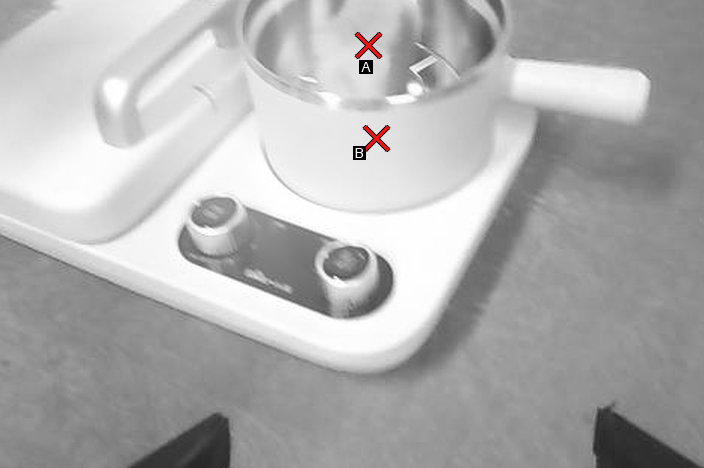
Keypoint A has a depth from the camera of 15.2 inches.
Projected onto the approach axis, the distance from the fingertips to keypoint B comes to 10.3 inches.
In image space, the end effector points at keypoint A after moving up.
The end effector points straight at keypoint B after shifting 0.7 inches left and 0.3 inches up.
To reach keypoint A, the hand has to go left.
